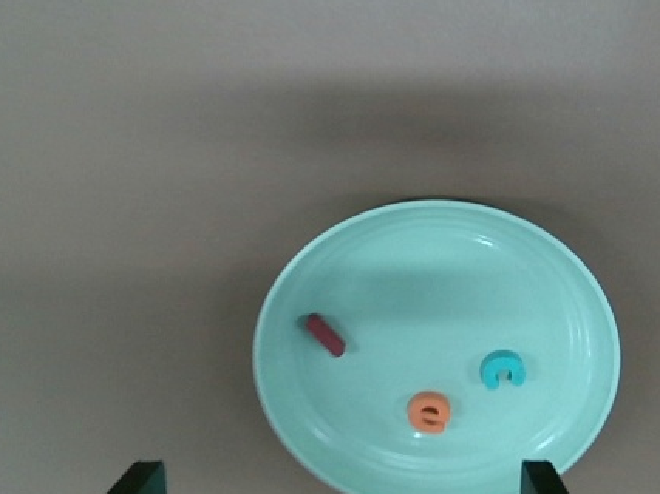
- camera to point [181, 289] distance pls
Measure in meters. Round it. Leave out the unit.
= 0.36
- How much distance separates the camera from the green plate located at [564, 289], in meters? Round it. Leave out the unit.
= 0.31
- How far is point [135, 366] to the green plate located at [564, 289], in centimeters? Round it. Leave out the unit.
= 26
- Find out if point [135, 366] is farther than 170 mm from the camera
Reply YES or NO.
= YES.
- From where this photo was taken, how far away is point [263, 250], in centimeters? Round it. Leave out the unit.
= 34
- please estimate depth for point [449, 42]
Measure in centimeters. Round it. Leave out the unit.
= 29
